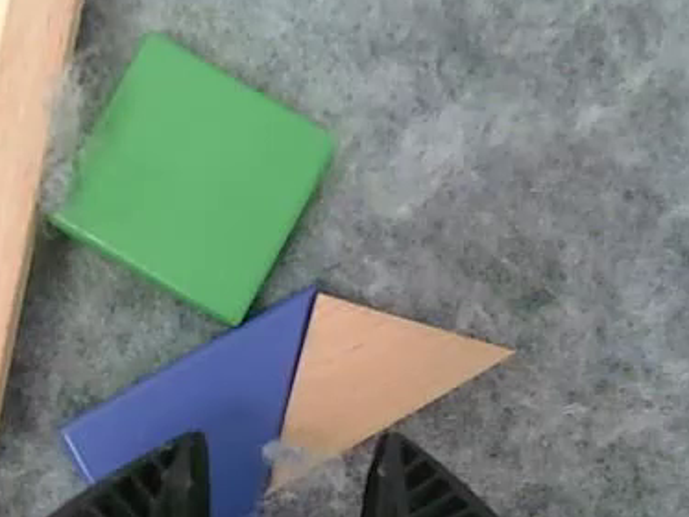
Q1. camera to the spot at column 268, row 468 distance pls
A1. 5.3 inches

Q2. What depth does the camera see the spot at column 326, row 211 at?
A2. 5.8 inches

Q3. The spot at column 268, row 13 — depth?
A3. 5.8 inches

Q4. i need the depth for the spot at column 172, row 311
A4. 5.6 inches

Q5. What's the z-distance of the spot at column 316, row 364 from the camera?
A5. 5.4 inches

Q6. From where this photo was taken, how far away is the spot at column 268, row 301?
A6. 5.6 inches

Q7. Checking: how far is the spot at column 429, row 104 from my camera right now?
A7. 6.0 inches

